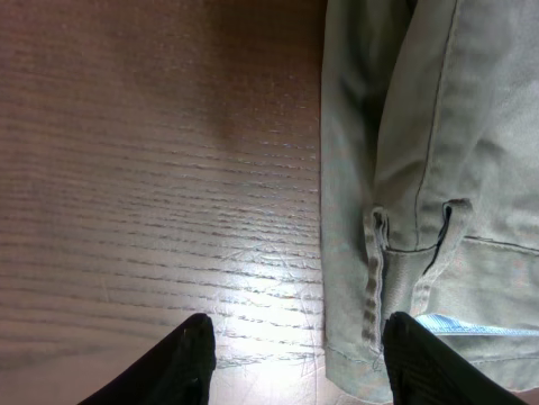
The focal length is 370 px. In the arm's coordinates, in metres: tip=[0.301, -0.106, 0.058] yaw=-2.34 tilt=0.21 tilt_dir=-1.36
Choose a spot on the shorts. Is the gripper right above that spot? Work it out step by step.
Shorts: at (522, 169)
Spot straight below the gripper: (279, 236)
Gap right in the picture ≈ 0.102 m
Gap up in the picture ≈ 0.032 m
Picture right, in the arm's axes = (cos(yaw), sin(yaw)) = (cos(-2.34), sin(-2.34)) = (-0.696, -0.718)
Picture up, in the arm's axes = (-sin(yaw), cos(yaw)) = (0.718, -0.696)
Move = gap right × picture right + gap up × picture up = 0.102 × (-0.696, -0.718) + 0.032 × (0.718, -0.696) = (-0.048, -0.096) m
Goal = tip + move = (0.301, -0.106) + (-0.048, -0.096) = (0.253, -0.202) m
Length of the move = √((-0.048)² + (-0.096)²) = 0.107 m
Lined up (within 0.02 m)? 0.107 ≥ 0.02, so no
